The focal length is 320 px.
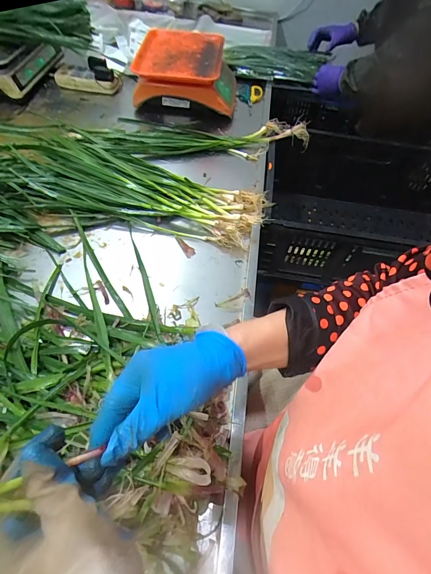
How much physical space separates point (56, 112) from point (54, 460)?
957mm

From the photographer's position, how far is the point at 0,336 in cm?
50.7

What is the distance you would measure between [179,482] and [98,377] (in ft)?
0.593

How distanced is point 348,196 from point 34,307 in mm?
949

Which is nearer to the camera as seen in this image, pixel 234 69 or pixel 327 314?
pixel 327 314

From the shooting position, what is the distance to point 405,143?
92.8 centimetres

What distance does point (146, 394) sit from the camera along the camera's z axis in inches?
10.30

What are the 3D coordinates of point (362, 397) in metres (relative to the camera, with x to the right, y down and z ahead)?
(0.108, 0.081, 0.236)

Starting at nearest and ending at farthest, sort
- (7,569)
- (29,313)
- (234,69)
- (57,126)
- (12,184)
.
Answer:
(7,569)
(29,313)
(12,184)
(57,126)
(234,69)

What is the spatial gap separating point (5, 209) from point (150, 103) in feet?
1.581

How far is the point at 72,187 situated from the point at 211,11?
97.2 cm

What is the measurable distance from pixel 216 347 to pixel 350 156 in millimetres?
885

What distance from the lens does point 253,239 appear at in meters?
0.693

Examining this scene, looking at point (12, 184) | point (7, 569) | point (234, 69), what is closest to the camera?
point (7, 569)

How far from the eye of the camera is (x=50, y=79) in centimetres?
96.5

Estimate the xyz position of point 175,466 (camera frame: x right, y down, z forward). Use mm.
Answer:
(-48, 216, 389)

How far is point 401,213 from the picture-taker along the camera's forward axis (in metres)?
1.069

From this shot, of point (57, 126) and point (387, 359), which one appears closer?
point (387, 359)

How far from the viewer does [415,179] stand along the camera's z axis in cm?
98.4

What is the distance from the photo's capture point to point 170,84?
827 mm

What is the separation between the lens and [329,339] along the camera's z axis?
0.328m

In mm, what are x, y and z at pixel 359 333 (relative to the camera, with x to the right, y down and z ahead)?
(120, 38, 267)
